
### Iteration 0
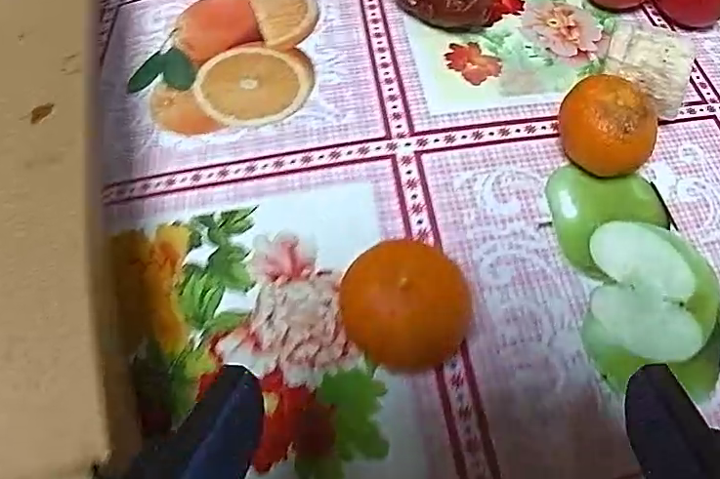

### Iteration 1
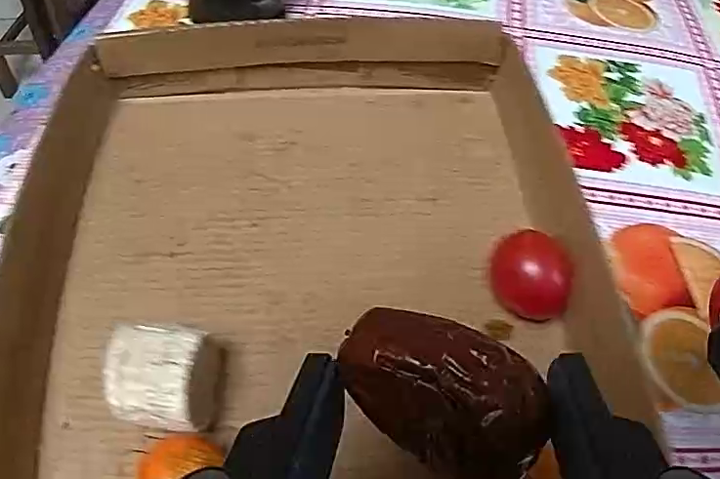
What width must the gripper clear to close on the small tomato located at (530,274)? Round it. 3 cm
